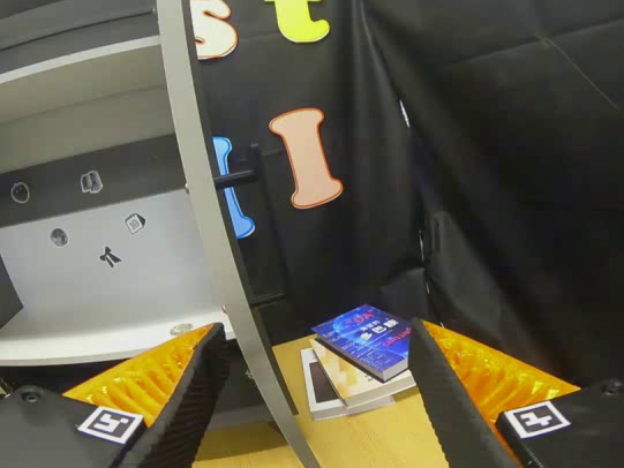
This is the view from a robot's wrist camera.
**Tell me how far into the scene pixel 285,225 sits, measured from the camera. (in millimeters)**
1037 mm.

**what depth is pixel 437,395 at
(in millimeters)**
112 mm.

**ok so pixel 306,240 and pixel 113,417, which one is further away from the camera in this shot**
Pixel 306,240.

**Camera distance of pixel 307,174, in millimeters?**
1037 mm.

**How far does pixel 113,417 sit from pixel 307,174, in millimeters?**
994 mm.

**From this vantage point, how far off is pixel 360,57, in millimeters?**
1009 mm.

